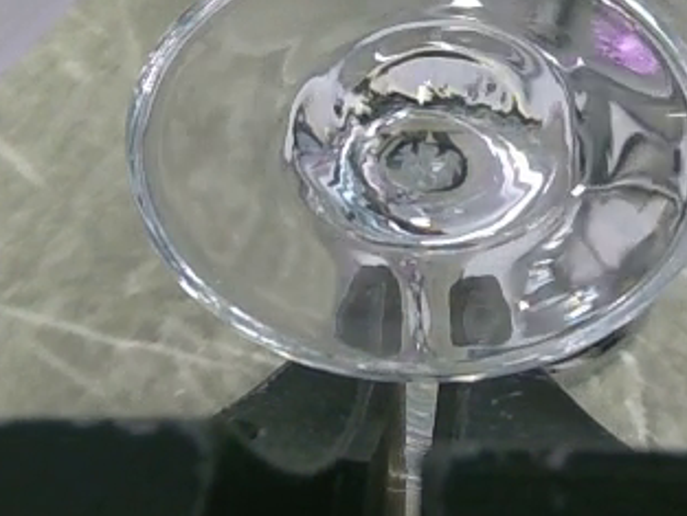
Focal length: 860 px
(1) Can you tell how far the spot at pixel <468, 178> is from the camera?
Solution: About 120 mm
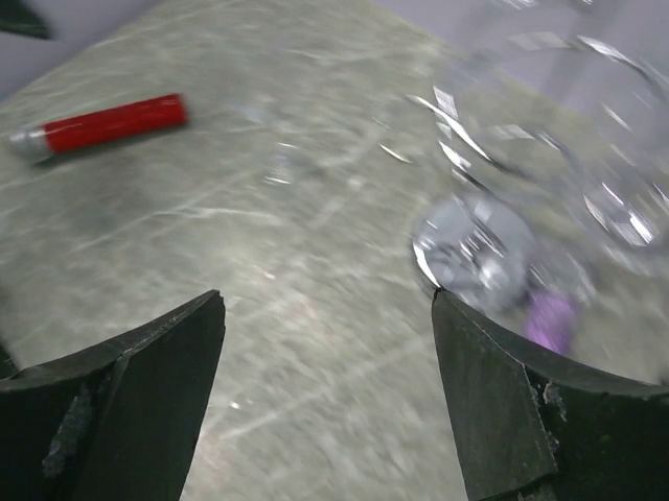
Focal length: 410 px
(2) Can you tell how far the spot at pixel <395, 375> is from the camera?
Solution: About 422 mm
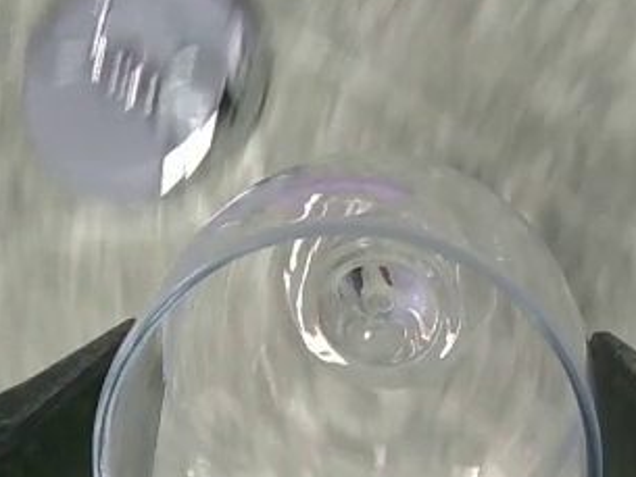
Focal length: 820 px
(3) Can you tell how far the spot at pixel <107, 213> is from the camera?
Solution: About 461 mm
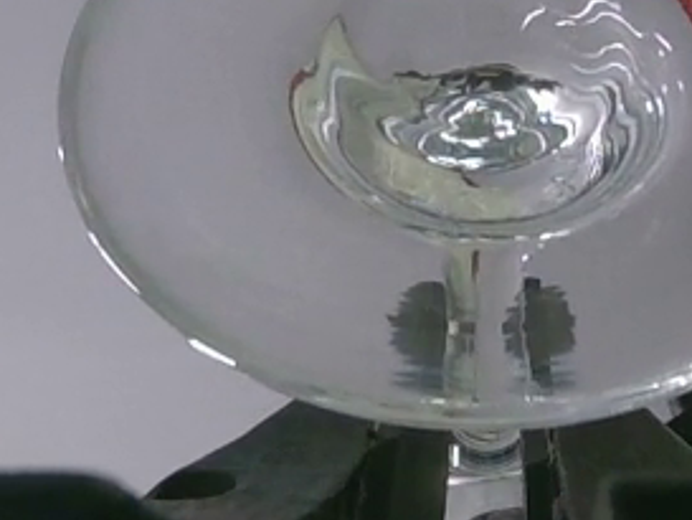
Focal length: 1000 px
(4) Can you tell how far the spot at pixel <41, 267> is from the camera?
Solution: About 948 mm
